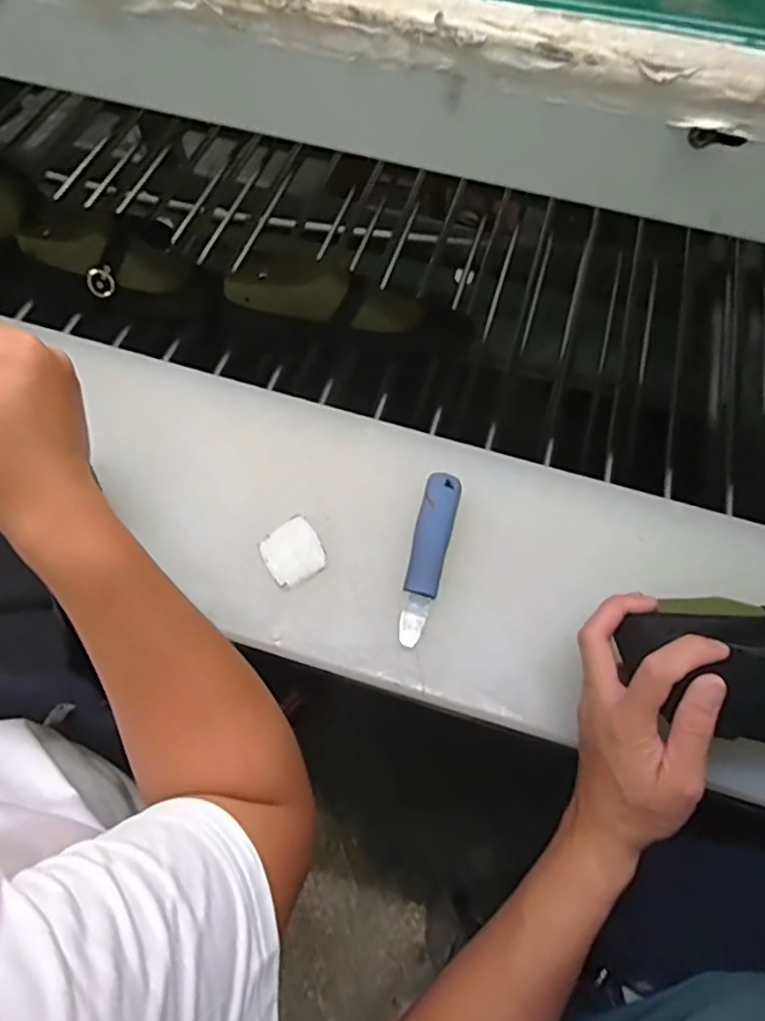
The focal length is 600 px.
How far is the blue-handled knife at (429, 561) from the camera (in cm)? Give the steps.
Edges: (447, 473), (406, 649)
Physical span across the line of sight ≈ 15.5 cm
Apparent span = sqrt((447 - 406)^2 + (649 - 473)^2) = 181 px
Distance from the camera = focal length * physical span / apparent span = 600 * 15.5 / 181 = 51.4 cm
